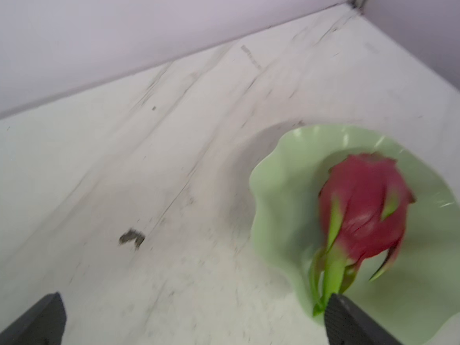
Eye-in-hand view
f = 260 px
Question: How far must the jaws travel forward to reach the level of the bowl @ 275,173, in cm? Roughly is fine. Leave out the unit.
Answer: 23

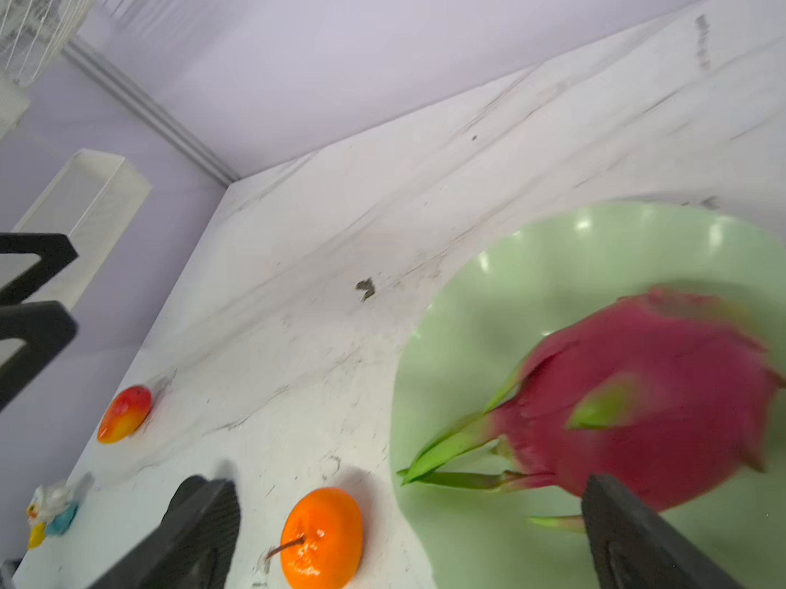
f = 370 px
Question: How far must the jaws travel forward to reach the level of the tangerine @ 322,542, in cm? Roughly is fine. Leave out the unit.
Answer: 9

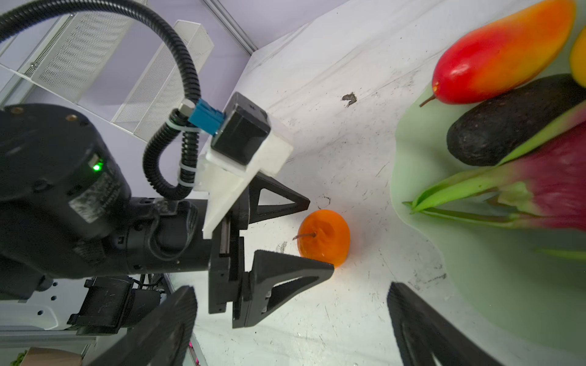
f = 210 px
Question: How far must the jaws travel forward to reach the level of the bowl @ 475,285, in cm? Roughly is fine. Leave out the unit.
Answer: 2

